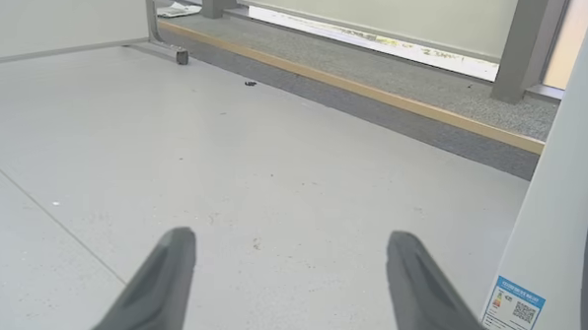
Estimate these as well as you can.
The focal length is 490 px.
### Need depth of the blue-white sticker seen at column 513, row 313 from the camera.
The blue-white sticker seen at column 513, row 313 sits about 0.68 meters away.

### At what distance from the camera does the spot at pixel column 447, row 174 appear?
Looks like 1.28 meters.

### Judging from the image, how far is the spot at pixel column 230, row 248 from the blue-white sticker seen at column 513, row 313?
It's about 0.50 meters.

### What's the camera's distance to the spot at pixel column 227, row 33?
1.98 meters.

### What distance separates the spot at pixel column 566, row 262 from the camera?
Maybe 0.60 meters.

